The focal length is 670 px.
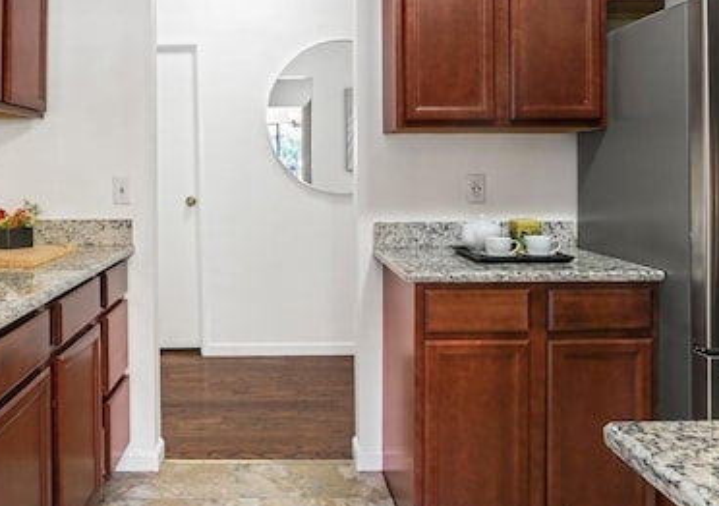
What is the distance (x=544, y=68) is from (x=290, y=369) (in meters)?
2.39

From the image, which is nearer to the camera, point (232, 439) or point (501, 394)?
point (501, 394)

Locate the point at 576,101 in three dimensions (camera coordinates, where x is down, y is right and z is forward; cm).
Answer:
(-55, 77, 247)

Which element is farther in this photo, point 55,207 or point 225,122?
point 225,122

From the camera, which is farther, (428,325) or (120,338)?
(120,338)

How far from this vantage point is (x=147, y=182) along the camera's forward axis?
8.77ft

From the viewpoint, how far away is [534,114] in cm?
246

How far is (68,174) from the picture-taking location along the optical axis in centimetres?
264

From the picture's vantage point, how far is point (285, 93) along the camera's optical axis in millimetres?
4193

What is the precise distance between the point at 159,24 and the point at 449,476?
321cm

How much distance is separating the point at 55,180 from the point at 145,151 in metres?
0.40

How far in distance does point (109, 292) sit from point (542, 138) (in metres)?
1.83

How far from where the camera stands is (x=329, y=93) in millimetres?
4215

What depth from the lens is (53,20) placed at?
2.55m

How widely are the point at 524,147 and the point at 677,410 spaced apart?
3.76 ft

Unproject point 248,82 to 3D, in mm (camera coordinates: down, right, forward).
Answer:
(-1107, -721, 4170)

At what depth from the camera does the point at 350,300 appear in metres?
4.44

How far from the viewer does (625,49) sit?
2.36 m

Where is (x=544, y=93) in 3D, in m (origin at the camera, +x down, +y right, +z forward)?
(-0.58, 0.66, 2.45)

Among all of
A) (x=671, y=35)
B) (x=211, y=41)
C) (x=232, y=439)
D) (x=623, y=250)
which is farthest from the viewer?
(x=211, y=41)

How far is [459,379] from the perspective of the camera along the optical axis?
2200 millimetres

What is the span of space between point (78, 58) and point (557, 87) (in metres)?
1.89

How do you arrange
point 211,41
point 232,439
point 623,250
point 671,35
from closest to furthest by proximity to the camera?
point 671,35
point 623,250
point 232,439
point 211,41
